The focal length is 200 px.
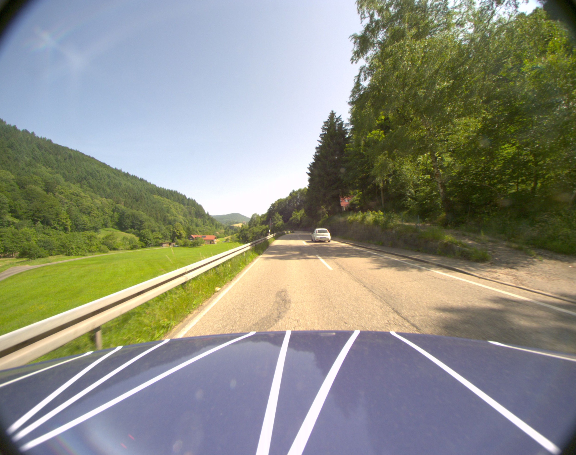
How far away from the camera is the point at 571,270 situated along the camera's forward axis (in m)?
5.84

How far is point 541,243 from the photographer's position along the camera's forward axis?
807 cm

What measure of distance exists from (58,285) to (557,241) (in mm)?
63545

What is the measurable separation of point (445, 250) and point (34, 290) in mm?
59550

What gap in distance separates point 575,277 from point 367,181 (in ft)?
88.3

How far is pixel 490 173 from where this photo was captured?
488 inches

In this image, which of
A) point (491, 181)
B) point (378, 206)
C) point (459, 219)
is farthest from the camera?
point (378, 206)

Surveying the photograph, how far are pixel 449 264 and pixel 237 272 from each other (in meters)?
7.93

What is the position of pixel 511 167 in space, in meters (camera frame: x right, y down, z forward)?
(11.96, -3.35, 10.87)

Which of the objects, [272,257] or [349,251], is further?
[349,251]

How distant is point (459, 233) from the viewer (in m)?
11.6

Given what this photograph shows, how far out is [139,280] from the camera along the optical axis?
40924 mm

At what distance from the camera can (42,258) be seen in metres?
69.3

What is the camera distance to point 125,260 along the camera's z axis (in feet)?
236

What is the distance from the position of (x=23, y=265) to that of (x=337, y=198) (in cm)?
9657

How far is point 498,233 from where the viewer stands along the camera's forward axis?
10.1 metres

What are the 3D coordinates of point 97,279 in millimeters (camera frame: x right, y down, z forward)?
(-40185, 10435, 42405)

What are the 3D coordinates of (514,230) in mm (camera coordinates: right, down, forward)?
(10560, 22, 9478)

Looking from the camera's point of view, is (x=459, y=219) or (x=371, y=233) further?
(x=371, y=233)

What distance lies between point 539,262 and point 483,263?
1368mm

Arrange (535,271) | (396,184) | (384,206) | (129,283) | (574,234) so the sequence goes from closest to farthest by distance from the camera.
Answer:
1. (535,271)
2. (574,234)
3. (396,184)
4. (384,206)
5. (129,283)

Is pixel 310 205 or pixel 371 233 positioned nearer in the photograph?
pixel 371 233

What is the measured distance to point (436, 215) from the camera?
690 inches
